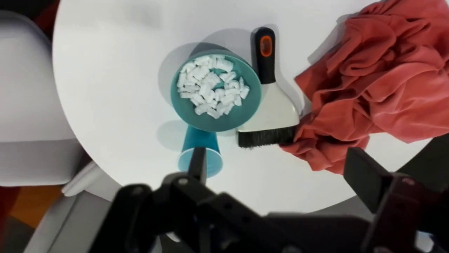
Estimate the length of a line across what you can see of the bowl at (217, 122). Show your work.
True size ≈ 16.7 cm
Edge pixels: (185, 122), (246, 61)
Size in the image = √((246 - 185)² + (122 - 61)²) = 86 px
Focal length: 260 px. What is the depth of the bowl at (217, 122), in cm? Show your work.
Depth = focal length × true size / size in the image = 260 × 16.7 / 86 = 50.5 cm
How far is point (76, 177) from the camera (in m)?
1.072
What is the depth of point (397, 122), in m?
0.539
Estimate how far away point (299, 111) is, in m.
0.593
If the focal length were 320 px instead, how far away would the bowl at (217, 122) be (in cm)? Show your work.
Depth = focal length × true size / size in the image = 320 × 16.7 / 86 = 62.1 cm
